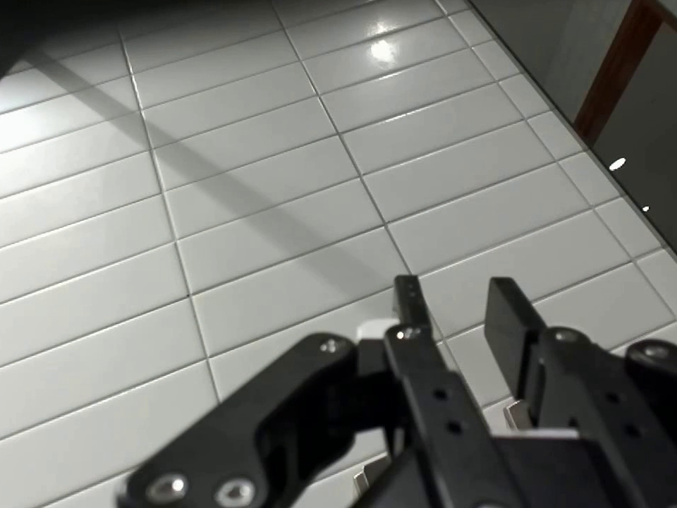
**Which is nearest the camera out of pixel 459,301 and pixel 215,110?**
pixel 459,301

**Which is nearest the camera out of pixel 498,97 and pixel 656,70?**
pixel 498,97

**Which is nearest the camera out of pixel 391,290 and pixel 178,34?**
pixel 391,290

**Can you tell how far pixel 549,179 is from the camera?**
approximately 24.0 inches

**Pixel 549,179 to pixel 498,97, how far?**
approximately 5.7 inches

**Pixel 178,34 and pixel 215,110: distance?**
approximately 6.9 inches

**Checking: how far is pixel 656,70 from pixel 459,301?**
approximately 68.7 inches

